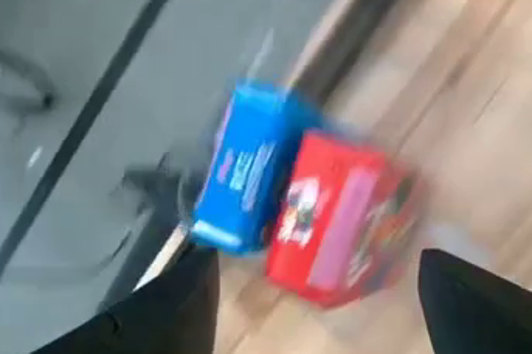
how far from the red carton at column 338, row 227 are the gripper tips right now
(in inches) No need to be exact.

That's about 4 inches.

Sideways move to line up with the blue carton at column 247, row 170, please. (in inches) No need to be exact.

Should be 1 inch to the left.

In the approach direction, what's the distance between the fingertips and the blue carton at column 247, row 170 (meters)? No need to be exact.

That'd be 0.13 meters.

